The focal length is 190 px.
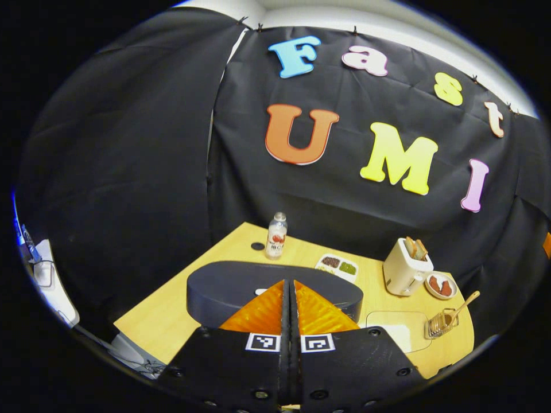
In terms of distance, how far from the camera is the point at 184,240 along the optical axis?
875 mm

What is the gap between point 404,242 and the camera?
0.52 meters

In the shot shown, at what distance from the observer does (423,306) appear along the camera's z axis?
14.68 inches

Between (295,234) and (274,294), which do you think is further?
(295,234)

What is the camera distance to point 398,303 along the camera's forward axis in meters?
0.41

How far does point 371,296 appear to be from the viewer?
453 millimetres

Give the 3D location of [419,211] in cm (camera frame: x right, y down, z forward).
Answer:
(62.3, 2.3, 62.1)

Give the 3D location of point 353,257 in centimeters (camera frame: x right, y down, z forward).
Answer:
(31.1, 23.3, 66.2)

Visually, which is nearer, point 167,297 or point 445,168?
point 167,297

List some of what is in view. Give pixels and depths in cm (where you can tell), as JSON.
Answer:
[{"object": "white toaster", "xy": [406, 267], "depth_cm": 41.4}, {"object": "bottle", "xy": [276, 235], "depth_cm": 56.6}, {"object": "wire chopstick holder", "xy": [441, 323]}, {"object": "wooden spoon", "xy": [466, 302]}, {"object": "divided snack tray", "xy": [337, 267], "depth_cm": 57.7}, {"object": "small plate", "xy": [441, 285], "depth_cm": 43.3}]

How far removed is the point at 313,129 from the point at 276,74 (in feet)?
1.27

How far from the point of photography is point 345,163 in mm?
705

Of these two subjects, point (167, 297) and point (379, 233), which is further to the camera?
point (379, 233)

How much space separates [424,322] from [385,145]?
30.16 inches

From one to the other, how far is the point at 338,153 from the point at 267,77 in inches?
21.98

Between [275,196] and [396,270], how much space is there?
60.7 centimetres

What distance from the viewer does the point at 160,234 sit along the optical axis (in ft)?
2.41

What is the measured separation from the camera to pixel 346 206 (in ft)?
2.42
